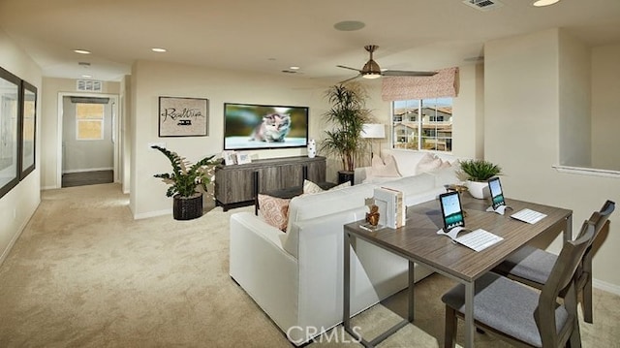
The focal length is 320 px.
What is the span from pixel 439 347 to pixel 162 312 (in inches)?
77.1

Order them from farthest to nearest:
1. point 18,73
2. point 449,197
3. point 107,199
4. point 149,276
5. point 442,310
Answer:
point 107,199 → point 18,73 → point 149,276 → point 442,310 → point 449,197

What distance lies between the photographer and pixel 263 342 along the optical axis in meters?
2.08

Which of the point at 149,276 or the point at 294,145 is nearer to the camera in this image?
the point at 149,276

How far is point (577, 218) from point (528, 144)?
81cm

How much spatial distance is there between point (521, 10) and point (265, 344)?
10.4ft

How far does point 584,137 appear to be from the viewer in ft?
12.3

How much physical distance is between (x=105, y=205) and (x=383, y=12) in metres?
5.45

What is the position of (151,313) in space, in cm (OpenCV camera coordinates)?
(-118, 104, 240)

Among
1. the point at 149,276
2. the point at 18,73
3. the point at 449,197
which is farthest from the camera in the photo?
the point at 18,73

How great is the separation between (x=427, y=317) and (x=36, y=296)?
3088mm

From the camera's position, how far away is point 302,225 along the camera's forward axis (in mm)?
1982

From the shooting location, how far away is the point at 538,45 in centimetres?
316

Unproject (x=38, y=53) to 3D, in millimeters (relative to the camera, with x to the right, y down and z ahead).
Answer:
(-3749, -1657, 4449)

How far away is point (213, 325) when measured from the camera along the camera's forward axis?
227 cm

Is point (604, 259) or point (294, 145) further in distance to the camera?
point (294, 145)

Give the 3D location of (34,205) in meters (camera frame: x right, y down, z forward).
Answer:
(-4.35, 0.50, 5.09)

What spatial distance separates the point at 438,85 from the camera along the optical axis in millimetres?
5496

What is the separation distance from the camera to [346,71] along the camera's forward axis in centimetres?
561

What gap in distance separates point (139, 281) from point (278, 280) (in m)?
1.52

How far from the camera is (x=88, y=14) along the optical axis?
9.15 feet

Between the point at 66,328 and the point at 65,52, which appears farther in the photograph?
the point at 65,52

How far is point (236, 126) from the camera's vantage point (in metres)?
5.70
